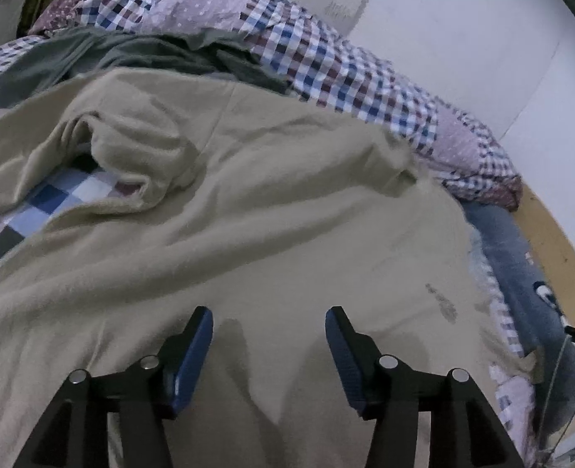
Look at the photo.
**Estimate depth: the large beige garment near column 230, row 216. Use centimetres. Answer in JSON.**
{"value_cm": 17.3}

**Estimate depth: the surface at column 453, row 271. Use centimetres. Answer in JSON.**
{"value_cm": 31.9}

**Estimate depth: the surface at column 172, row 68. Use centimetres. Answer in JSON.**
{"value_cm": 26.1}

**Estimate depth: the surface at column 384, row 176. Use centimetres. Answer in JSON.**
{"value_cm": 27.5}

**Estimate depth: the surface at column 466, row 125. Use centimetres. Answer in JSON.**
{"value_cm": 73.7}

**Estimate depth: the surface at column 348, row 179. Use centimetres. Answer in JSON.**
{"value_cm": 25.5}

